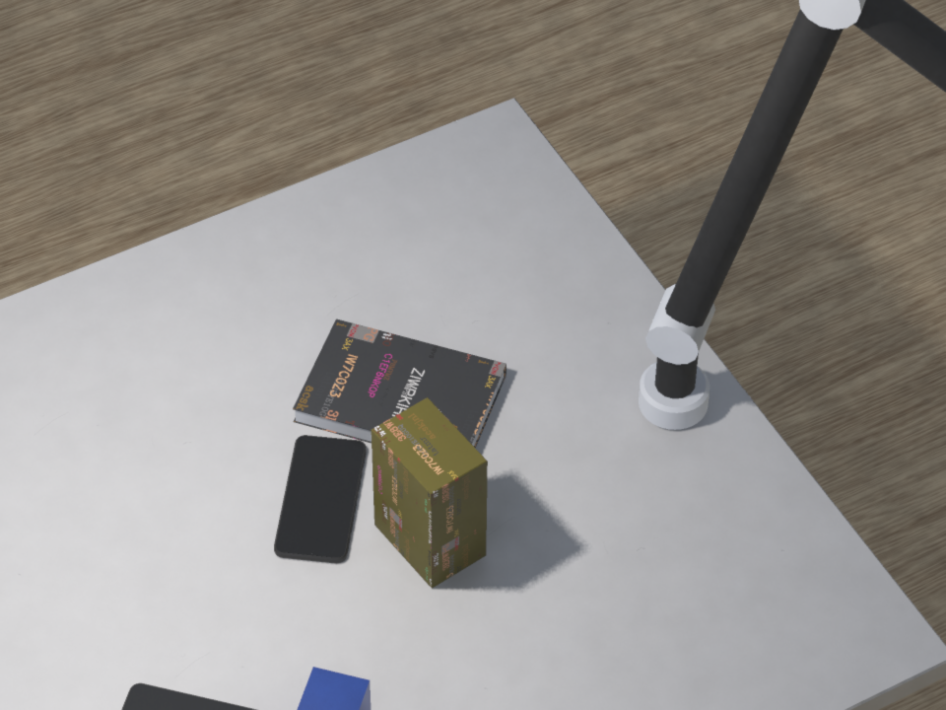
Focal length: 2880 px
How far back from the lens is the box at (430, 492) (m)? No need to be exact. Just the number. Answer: 2.7
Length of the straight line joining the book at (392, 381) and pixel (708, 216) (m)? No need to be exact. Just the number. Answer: 0.4
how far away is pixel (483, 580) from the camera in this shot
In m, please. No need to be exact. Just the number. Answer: 2.8
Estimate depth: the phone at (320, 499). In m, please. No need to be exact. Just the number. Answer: 2.8
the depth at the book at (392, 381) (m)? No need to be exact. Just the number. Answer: 2.9
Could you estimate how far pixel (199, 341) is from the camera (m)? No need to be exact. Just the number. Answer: 3.0
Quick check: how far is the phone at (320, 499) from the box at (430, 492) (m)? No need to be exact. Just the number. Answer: 0.2
